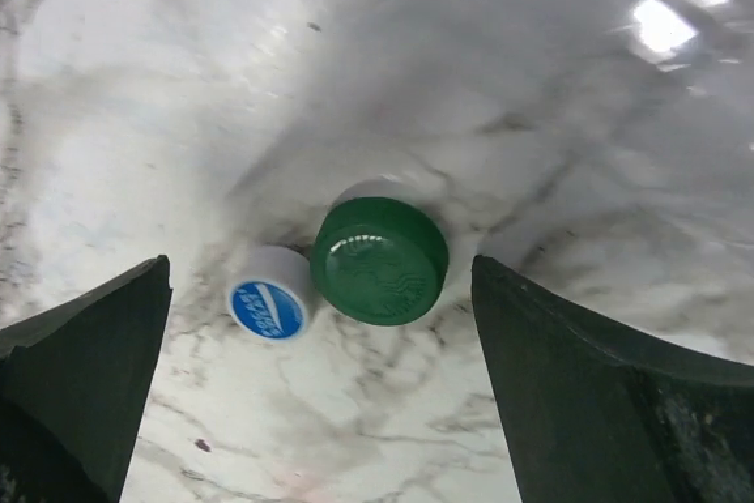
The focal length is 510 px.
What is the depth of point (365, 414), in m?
0.202
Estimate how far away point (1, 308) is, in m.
0.237
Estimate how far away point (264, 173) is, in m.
0.155
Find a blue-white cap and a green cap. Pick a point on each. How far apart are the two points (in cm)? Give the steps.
Blue-white cap: pixel (273, 301), depth: about 16.0 cm
Green cap: pixel (380, 252), depth: about 14.1 cm
Offset in the image plane: about 3.6 cm
Depth offset = 16.0 - 14.1 = 1.9 cm
Total distance = sqrt(offset in the image plane^2 + depth offset^2) = sqrt(3.6^2 + 1.9^2) = 4.1 cm
